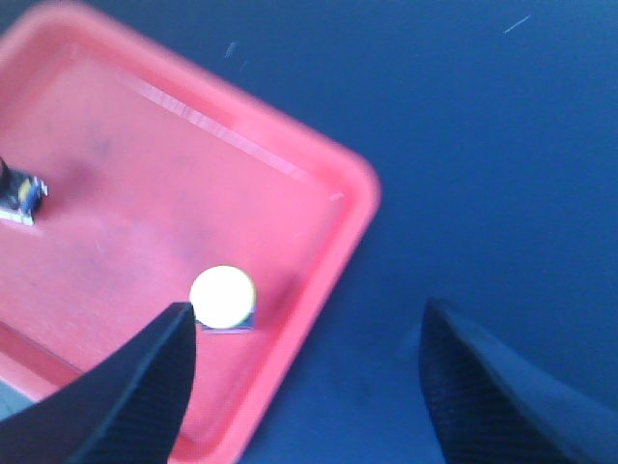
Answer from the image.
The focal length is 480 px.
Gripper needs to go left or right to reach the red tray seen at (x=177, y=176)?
left
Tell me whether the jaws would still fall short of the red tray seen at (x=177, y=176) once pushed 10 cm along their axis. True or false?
true
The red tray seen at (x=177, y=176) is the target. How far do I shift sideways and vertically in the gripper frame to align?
left: 10.5 cm, then down: 4.1 cm
